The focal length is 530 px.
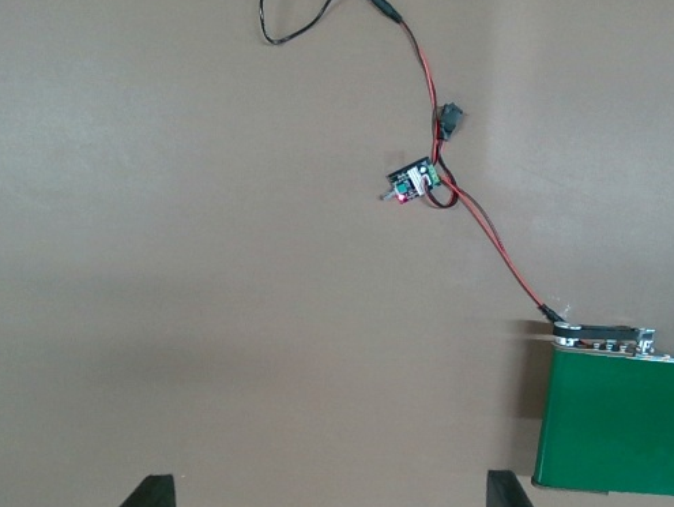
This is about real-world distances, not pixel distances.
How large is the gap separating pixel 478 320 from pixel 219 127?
361mm

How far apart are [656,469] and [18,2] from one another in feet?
2.76

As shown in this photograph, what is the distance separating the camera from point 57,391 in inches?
24.32

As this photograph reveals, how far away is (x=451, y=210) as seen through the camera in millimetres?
591

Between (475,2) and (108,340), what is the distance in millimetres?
554

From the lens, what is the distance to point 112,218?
0.60 m

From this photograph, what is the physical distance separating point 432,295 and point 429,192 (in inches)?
4.54

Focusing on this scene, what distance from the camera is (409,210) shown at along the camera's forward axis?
0.59 metres

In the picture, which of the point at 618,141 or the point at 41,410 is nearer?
the point at 618,141

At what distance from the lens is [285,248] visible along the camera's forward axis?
59.9 cm

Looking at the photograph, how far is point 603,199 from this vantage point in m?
0.58

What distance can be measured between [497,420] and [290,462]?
251 millimetres

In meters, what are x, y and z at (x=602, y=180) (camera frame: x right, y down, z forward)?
(0.300, -0.082, 0.583)

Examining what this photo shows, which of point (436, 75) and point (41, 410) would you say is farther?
point (41, 410)

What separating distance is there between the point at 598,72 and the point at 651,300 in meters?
0.27

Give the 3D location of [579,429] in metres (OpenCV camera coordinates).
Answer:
(0.257, 0.187, 0.534)

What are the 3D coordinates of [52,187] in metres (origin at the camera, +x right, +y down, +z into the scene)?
(-0.312, -0.072, 0.601)

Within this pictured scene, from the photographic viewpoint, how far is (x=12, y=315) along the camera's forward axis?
0.61m

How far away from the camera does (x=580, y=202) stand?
0.58 metres

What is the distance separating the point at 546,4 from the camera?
1.877 feet
